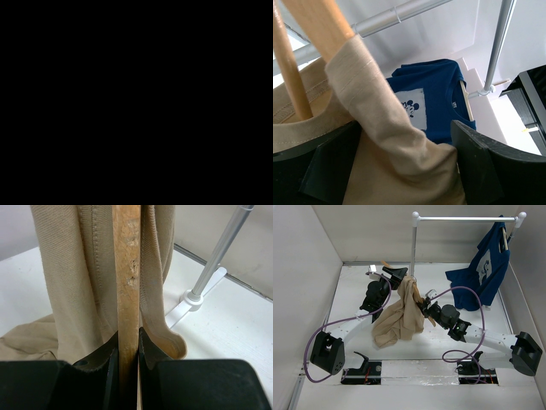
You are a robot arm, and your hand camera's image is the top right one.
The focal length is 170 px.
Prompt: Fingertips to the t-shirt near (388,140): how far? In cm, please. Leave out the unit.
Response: 5

